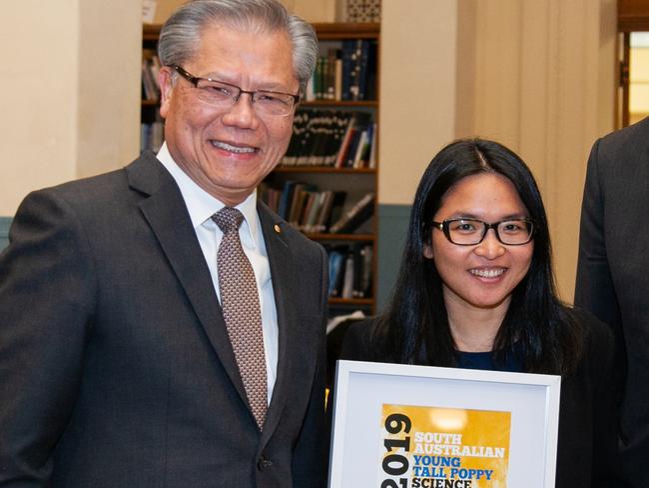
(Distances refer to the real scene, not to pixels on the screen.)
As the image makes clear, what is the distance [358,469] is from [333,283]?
6.04 m

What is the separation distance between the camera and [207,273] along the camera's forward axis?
1.94 metres

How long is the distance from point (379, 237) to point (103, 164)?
3266mm

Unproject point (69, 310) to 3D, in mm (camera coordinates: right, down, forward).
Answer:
(-446, 116, 1774)

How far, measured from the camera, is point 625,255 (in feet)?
7.14

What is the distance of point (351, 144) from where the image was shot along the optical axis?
26.3 ft

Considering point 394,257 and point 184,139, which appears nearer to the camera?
point 184,139

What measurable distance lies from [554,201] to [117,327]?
233 inches

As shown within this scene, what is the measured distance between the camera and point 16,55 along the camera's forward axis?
12.1ft

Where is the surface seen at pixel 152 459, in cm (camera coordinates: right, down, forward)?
(-31, 39, 184)

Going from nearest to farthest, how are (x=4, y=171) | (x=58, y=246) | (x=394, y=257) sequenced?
(x=58, y=246), (x=4, y=171), (x=394, y=257)

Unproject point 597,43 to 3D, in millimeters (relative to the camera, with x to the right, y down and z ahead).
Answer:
(1964, -1440, 7297)

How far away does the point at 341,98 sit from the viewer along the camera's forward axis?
8094mm

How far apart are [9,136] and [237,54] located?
2.05 meters

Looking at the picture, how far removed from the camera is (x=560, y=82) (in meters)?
7.33

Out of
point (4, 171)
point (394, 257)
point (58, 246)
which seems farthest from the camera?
point (394, 257)

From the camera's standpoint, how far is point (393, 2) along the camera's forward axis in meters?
6.75

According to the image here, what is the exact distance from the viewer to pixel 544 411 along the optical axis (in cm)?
201

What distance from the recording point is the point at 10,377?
5.85 ft

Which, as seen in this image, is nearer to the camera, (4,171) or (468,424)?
(468,424)

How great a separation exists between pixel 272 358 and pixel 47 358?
1.52 ft

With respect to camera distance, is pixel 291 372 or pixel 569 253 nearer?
pixel 291 372

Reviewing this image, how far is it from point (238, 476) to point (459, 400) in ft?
1.54
